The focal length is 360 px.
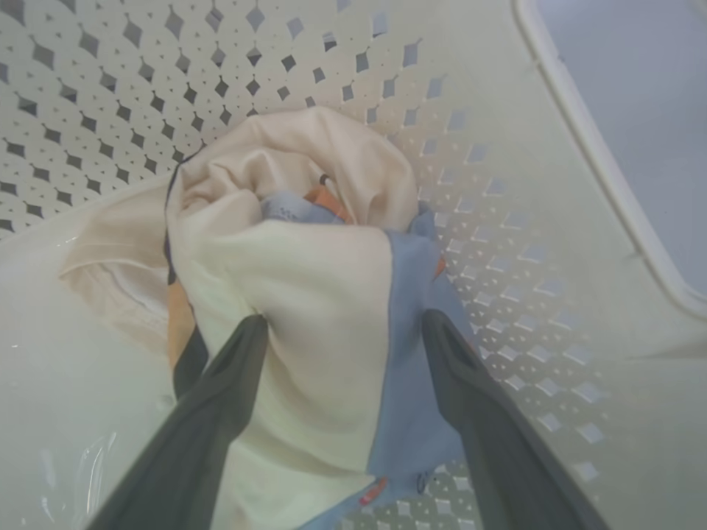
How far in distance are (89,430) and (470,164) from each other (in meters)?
0.185

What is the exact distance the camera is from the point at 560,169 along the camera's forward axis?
0.096 m

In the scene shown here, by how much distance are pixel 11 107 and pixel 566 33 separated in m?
0.336

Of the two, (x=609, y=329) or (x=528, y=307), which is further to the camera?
(x=528, y=307)

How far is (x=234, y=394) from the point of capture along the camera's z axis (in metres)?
0.075

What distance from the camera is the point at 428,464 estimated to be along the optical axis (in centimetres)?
11.2

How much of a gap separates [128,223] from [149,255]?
17 millimetres

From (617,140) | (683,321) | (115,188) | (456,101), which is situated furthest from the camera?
(617,140)

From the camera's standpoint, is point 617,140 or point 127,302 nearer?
point 127,302

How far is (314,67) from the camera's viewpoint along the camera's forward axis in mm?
127

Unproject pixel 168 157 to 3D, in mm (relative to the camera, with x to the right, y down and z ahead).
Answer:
(-74, -43, 147)

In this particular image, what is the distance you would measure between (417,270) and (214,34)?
9.7 cm

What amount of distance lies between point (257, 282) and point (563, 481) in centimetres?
7.4

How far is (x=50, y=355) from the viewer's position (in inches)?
5.86

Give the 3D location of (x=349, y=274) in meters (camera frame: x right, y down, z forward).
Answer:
(-0.001, 0.002, 0.084)

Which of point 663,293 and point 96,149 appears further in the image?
point 96,149

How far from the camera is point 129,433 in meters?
0.151

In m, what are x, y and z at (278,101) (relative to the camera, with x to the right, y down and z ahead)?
(-0.028, -0.061, 0.138)

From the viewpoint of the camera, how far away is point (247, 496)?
0.377ft

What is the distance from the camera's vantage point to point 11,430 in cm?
14.2

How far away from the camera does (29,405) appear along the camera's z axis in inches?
5.69

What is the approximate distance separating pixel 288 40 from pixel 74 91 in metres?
0.068

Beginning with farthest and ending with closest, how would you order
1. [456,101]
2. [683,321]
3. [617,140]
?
[617,140], [456,101], [683,321]
